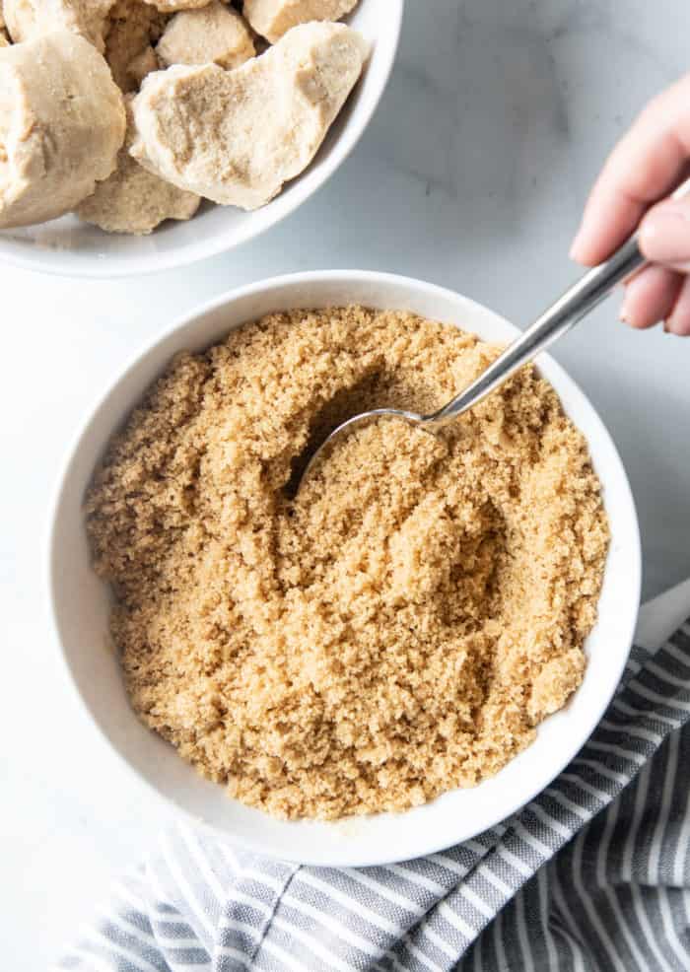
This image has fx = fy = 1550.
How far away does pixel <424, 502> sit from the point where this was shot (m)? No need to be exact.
Maybe 0.41 m.
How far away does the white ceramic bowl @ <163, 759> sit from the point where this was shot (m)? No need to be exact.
Maybe 0.41 m.
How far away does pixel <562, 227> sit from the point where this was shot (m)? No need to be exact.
Maybe 0.45 m.
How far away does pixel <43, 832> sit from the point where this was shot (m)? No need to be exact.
Maybe 0.47 m.
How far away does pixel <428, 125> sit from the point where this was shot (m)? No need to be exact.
Maybe 0.45 m.
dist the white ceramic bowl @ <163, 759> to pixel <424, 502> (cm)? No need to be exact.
About 10 cm apart.
